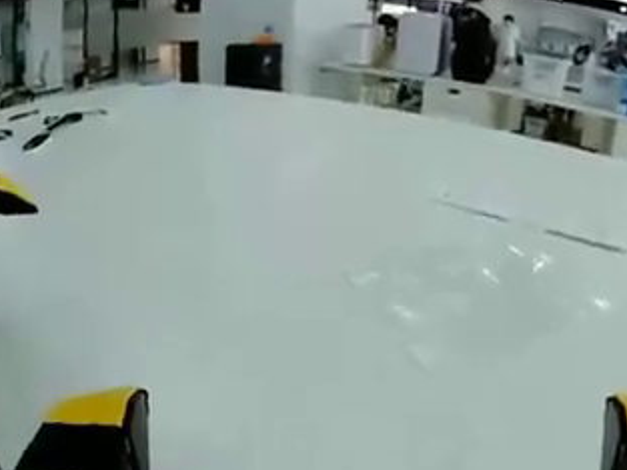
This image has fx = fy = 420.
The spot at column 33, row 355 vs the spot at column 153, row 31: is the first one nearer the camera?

Yep

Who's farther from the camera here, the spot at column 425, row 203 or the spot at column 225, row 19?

spot at column 225, row 19

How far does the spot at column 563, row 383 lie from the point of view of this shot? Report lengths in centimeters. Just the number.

26.7

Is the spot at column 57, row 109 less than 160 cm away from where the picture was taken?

Yep

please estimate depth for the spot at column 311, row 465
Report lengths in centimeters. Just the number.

22.1

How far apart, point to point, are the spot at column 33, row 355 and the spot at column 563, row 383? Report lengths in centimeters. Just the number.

40.6

